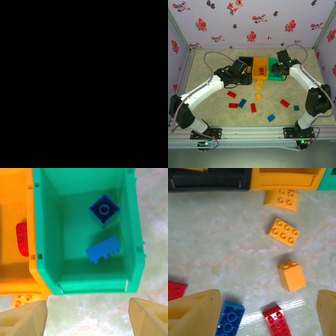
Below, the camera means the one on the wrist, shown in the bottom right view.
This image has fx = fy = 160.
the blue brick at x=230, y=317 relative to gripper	5.8 centimeters left; 15.5 centimeters down; 8.5 centimeters forward
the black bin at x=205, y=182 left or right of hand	left
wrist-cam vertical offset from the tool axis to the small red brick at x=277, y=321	18.2 centimeters down
